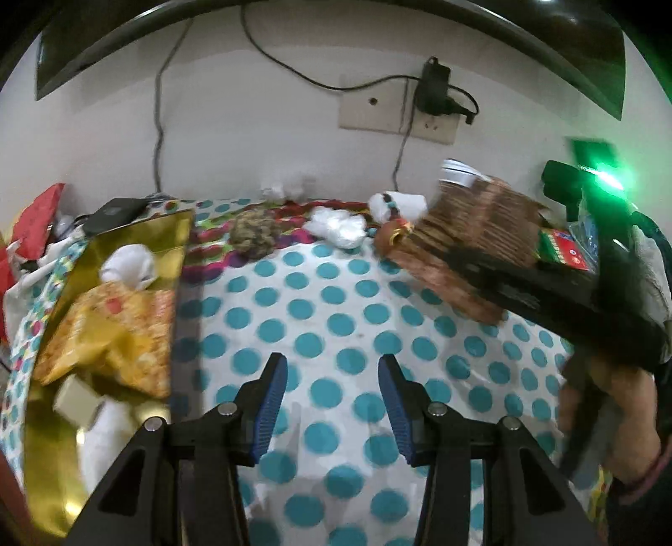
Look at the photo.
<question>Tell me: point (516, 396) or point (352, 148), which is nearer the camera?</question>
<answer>Pretty sure it's point (516, 396).</answer>
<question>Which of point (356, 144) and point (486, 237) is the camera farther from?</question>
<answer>Point (356, 144) is the farther one.</answer>
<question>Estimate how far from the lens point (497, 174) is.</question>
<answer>Looks like 0.337 meters.</answer>
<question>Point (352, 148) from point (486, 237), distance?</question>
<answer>~0.243 meters</answer>
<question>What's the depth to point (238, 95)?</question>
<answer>0.264 meters, roughly.</answer>
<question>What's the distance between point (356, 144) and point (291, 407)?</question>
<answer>It's about 0.334 meters.</answer>
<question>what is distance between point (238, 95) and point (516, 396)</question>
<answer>Around 0.471 meters, point to point.</answer>
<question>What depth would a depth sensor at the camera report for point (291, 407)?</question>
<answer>Somewhere near 0.166 meters.</answer>
